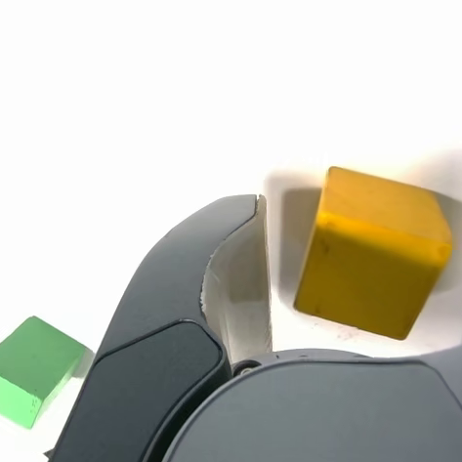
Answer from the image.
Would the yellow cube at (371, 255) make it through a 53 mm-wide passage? yes
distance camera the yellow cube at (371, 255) The depth is 11.3 cm.
